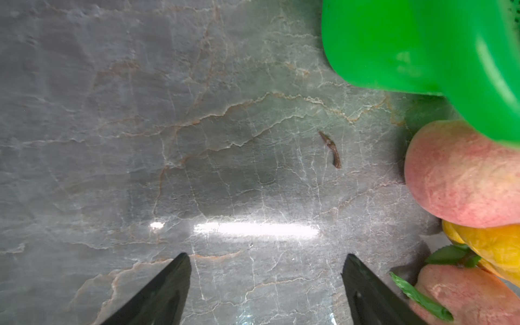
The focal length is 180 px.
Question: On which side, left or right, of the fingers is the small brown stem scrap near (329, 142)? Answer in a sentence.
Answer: In the photo, the small brown stem scrap near (329, 142) is found to the right of the gripper.

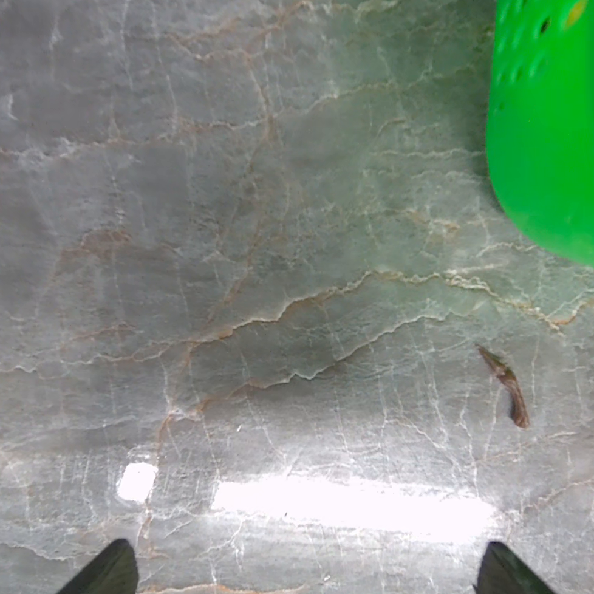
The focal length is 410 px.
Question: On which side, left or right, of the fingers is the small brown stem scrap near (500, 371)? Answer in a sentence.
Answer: In the photo, the small brown stem scrap near (500, 371) is found to the right of the gripper.

